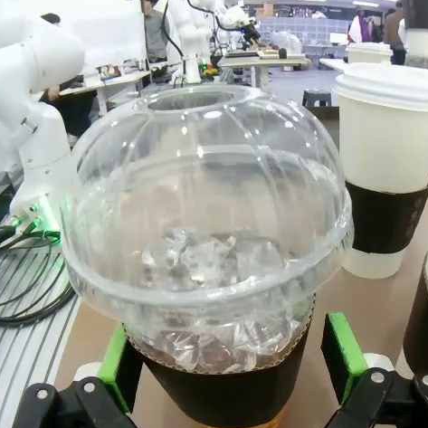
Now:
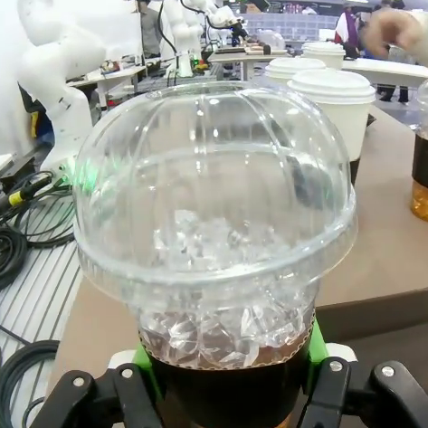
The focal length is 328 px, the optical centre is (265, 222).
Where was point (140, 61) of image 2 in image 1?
[144, 65]
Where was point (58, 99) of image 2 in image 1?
[20, 119]
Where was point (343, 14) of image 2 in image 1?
[356, 18]
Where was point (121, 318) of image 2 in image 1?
out of view
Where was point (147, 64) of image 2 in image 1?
[151, 69]
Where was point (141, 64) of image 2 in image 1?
[145, 69]
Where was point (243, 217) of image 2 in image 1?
moved
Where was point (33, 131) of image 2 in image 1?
hidden
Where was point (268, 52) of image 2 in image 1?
[284, 56]
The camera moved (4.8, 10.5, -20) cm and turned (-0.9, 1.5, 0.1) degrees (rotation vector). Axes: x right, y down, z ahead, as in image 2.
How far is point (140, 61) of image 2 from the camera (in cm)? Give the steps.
Match in image 1: (144, 65)
Lens distortion: too large to triangulate
Estimated depth ≈ 226.8 cm
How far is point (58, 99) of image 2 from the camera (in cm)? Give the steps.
Match in image 1: (20, 119)
Lens distortion: too large to triangulate
Estimated depth ≈ 63.1 cm
